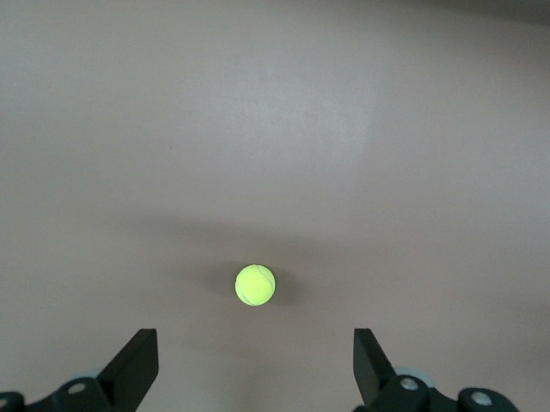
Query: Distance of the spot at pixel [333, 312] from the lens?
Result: Approx. 22.7 in.
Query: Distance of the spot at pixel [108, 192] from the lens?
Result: Approx. 20.9 in.
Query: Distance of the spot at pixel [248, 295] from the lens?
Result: Approx. 20.6 in.
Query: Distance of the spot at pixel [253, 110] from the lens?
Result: Approx. 20.2 in.
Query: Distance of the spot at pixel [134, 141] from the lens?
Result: Approx. 20.4 in.
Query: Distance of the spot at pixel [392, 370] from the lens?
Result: Approx. 4.5 in.
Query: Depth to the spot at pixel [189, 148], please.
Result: Approx. 20.6 in.
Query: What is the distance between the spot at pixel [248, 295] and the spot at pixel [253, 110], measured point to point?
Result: Approx. 11.4 in.
